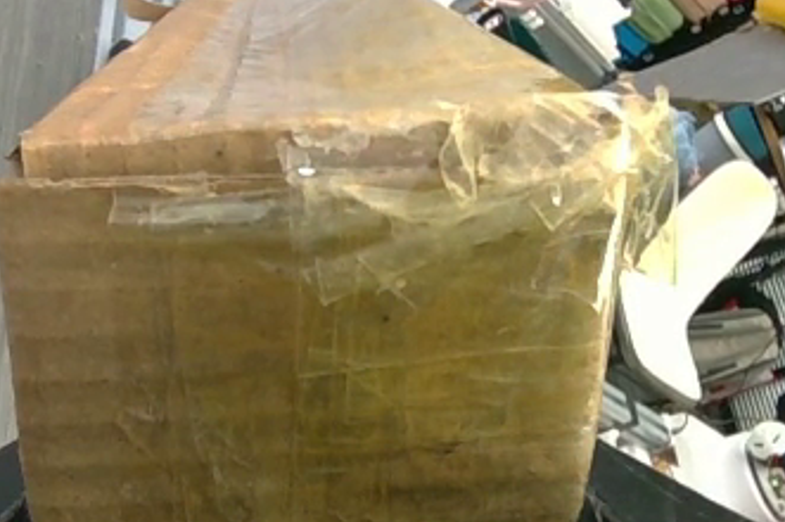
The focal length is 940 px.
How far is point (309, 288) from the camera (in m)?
0.08
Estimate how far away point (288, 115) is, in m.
0.08
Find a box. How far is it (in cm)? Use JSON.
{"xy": [316, 397], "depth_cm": 8.0}
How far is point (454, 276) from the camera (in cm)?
7.8
